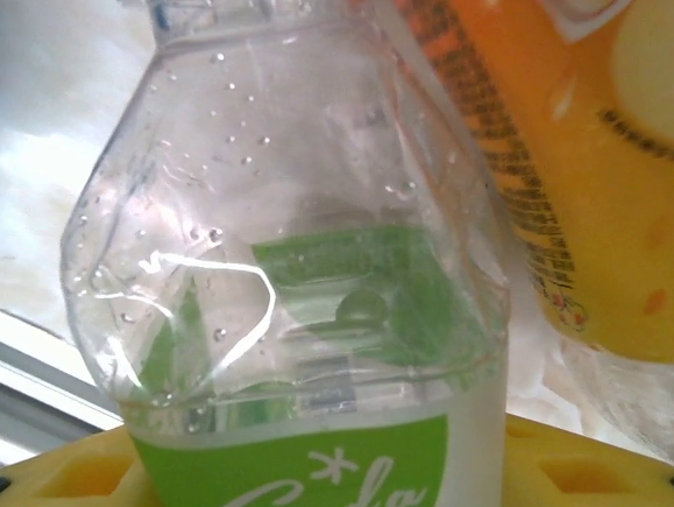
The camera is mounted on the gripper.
Question: Find the distance between the point at (560, 230) and the camera. Use inches.
Answer: 3.2 in

Question: Find the distance between the point at (394, 153) and the camera. Use inches.
Answer: 4.5 in

Question: Find the distance between the point at (58, 317) and the camera. Use inches.
Answer: 5.4 in

